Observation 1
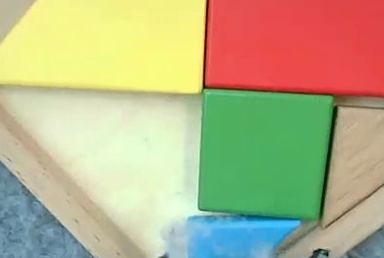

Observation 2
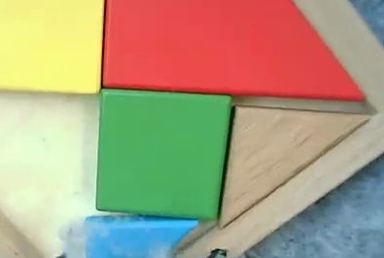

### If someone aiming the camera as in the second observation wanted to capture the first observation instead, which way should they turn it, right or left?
Left.

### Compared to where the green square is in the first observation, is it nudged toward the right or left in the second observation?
Left.

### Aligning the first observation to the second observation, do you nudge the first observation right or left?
Left.

